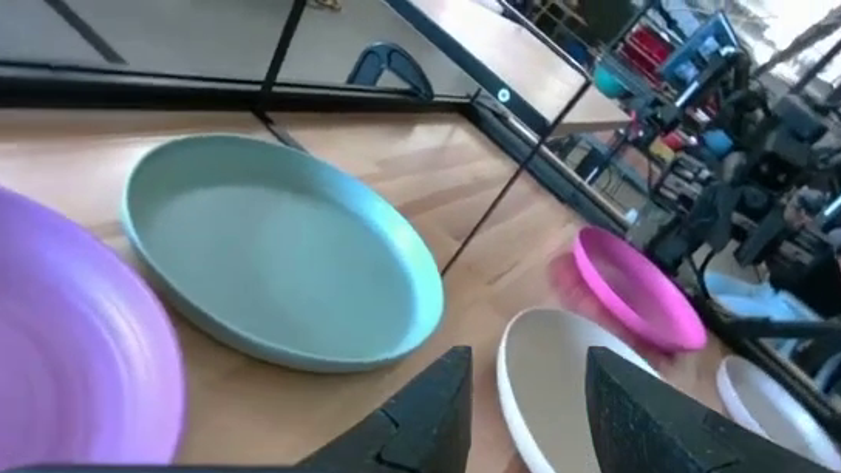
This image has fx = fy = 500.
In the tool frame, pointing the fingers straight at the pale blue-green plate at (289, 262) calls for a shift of 13.2 centimeters left and 3.6 centimeters down.
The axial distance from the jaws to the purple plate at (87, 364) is 6.3 centimeters.
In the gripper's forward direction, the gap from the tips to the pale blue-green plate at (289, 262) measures 19.0 centimeters.
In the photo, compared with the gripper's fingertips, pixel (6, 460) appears lower.
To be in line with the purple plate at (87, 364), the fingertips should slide 15.8 centimeters left.
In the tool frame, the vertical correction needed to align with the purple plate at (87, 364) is 3.5 centimeters down.
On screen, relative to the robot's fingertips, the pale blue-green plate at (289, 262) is higher.
